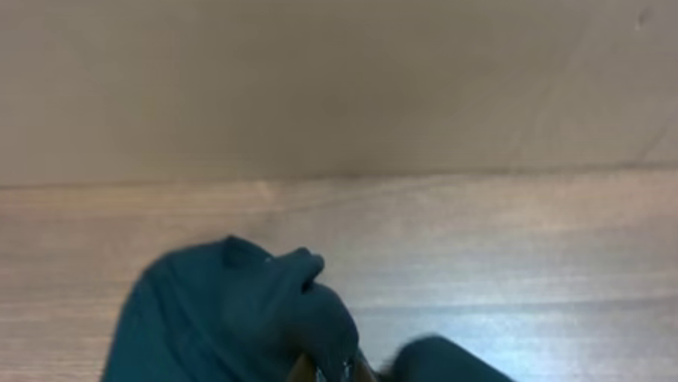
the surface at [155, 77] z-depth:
42.6cm
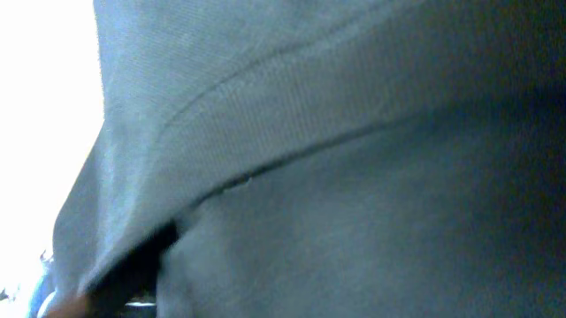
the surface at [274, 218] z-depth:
8.0cm
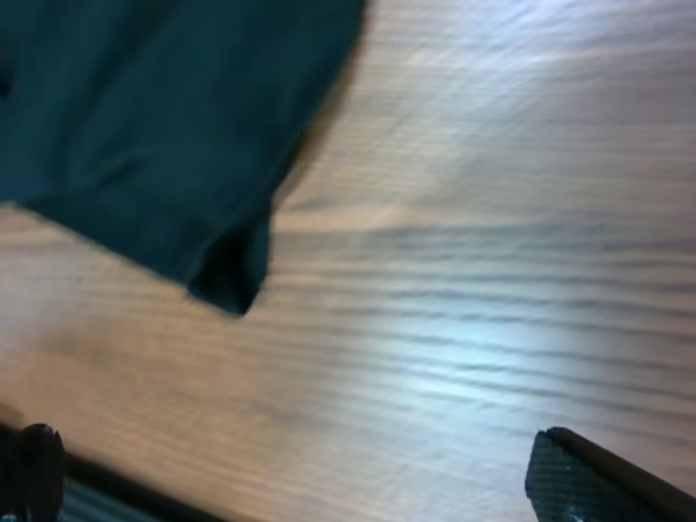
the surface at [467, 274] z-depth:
19.5cm
